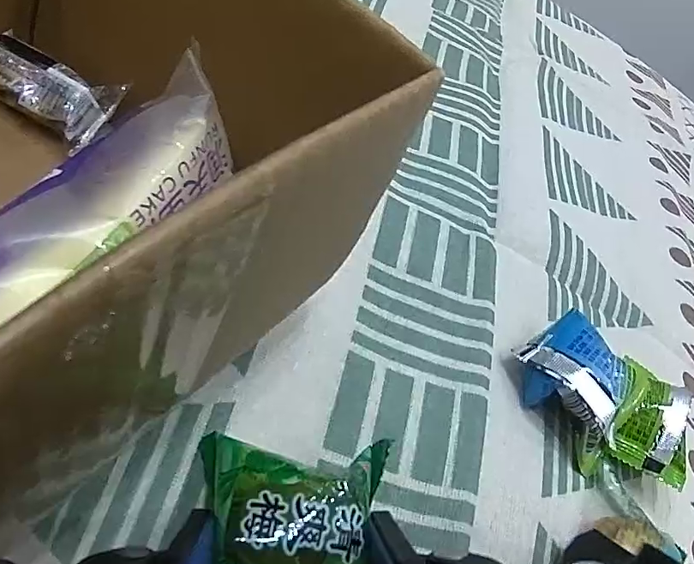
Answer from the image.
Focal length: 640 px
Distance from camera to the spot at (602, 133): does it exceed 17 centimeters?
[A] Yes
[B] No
A
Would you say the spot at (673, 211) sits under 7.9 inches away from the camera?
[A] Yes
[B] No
B
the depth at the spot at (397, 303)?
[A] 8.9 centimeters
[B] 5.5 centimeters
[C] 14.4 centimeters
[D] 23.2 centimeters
D
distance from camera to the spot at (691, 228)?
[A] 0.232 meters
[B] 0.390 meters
B
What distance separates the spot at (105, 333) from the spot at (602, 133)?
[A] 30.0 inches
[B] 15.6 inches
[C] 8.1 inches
B
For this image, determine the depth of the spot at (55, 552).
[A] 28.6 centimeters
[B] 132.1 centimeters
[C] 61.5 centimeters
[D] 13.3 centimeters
D
